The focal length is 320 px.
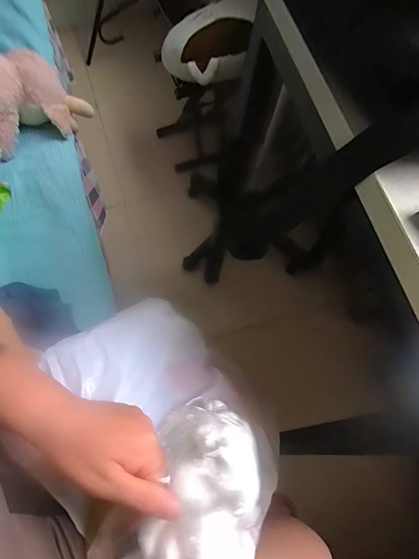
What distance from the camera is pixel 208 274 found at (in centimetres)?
110.3

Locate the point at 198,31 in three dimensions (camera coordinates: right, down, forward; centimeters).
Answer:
(-5.1, -66.9, 101.3)

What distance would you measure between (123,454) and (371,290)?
96.8cm

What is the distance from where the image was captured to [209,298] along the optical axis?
1.115 m

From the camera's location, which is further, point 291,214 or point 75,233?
point 291,214

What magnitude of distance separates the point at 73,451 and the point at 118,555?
4.49 inches

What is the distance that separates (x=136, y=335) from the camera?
36.8 cm

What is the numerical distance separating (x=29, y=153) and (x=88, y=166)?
152 mm

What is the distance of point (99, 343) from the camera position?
13.20 inches

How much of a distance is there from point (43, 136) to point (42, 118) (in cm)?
3.6

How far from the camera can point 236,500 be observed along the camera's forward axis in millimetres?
212

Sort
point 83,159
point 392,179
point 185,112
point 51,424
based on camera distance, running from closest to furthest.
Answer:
point 51,424 < point 392,179 < point 83,159 < point 185,112

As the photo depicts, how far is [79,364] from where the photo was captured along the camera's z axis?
0.310 metres

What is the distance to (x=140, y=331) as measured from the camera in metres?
0.375

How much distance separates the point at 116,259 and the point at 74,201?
1.261ft

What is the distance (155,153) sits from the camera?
1.579 metres

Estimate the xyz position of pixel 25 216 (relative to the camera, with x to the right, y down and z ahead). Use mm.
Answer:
(-377, -121, 618)

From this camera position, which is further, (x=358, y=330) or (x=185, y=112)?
(x=185, y=112)

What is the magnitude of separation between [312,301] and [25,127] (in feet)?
2.976

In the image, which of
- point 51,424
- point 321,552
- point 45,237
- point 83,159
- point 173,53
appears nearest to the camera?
point 51,424

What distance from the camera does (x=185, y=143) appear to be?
156.0cm

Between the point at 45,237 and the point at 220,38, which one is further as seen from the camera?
the point at 220,38

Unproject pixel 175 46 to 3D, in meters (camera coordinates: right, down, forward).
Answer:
(-0.121, -0.676, 1.070)
